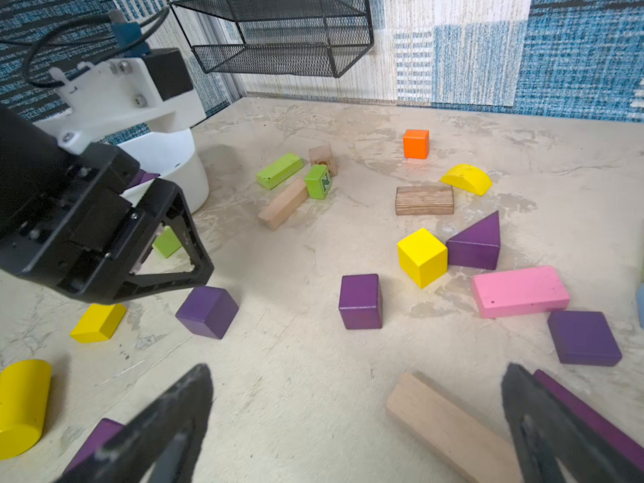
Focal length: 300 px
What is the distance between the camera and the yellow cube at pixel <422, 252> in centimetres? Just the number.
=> 24.2
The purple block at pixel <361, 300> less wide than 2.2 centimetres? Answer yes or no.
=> No.
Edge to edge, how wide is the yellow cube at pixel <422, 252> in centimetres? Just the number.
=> 3.8
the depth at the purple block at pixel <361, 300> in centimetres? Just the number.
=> 22.1
